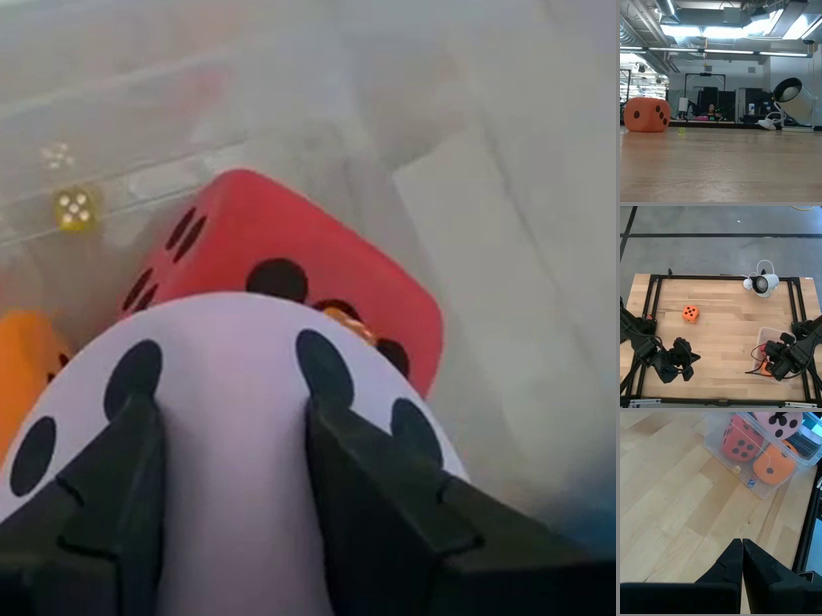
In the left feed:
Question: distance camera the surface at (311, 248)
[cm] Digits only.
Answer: 17.8

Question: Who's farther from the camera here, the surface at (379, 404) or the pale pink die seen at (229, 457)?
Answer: surface at (379, 404)

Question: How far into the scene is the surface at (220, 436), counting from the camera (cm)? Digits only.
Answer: 9.3

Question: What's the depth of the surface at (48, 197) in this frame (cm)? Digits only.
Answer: 22.8

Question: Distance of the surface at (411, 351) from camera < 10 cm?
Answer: no

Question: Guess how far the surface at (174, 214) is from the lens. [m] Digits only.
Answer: 0.246

